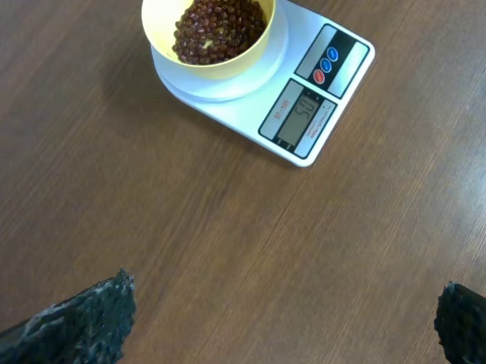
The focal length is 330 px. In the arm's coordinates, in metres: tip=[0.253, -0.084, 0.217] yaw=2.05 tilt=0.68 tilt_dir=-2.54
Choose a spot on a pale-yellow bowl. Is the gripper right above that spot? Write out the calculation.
Pale-yellow bowl: pixel (161, 24)
Going straight down, the gripper lands at: (311, 268)
Offset right in the image ~ -0.140 m
Offset up in the image ~ 0.224 m
Image right, in the arm's axes = (cos(yaw), sin(yaw)) = (cos(2.05), sin(2.05)) = (-0.461, 0.887)
Image up, in the arm's axes = (-sin(yaw), cos(yaw)) = (-0.887, -0.461)
Move = offset right * image right + offset up * image up = -0.140 * (-0.461, 0.887) + 0.224 * (-0.887, -0.461) = (-0.134, -0.227) m
Target = tip + move = (0.253, -0.084) + (-0.134, -0.227) = (0.119, -0.311) m
Length of the move = sqrt((-0.134)**2 + (-0.227)**2) = 0.264 m
Lined up (within 0.02 m)? 0.264 >= 0.02, so no
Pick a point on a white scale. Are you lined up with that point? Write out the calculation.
White scale: pixel (280, 104)
Going straight down, the gripper lands at: (311, 268)
Offset right in the image ~ -0.030 m
Offset up in the image ~ 0.161 m
Image right, in the arm's axes = (cos(yaw), sin(yaw)) = (cos(2.05), sin(2.05)) = (-0.461, 0.887)
Image up, in the arm's axes = (-sin(yaw), cos(yaw)) = (-0.887, -0.461)
Move = offset right * image right + offset up * image up = -0.030 * (-0.461, 0.887) + 0.161 * (-0.887, -0.461) = (-0.129, -0.101) m
Target = tip + move = (0.253, -0.084) + (-0.129, -0.101) = (0.124, -0.185) m
Length of the move = sqrt((-0.129)**2 + (-0.101)**2) = 0.164 m
Lined up (within 0.02 m)? 0.164 >= 0.02, so no
